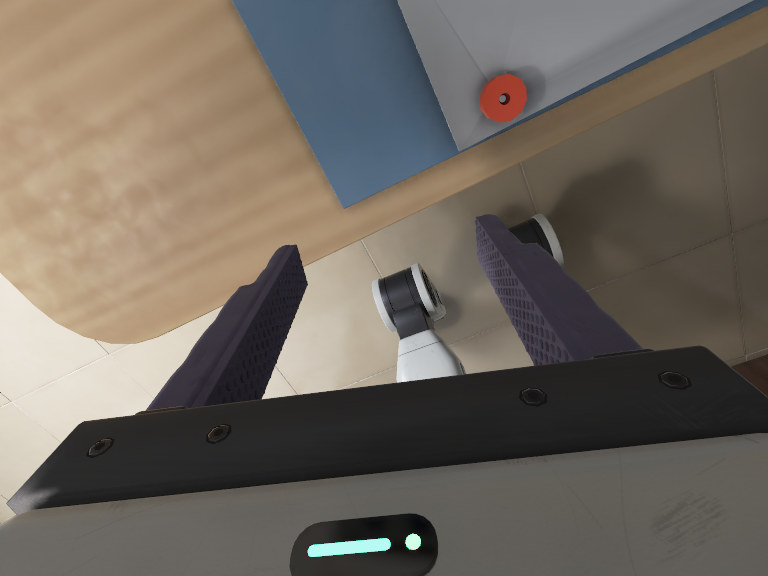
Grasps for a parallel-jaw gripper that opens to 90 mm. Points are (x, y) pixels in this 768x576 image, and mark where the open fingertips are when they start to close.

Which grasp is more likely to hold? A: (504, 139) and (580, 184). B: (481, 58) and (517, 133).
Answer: B

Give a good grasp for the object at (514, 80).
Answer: [[491, 138], [508, 53]]

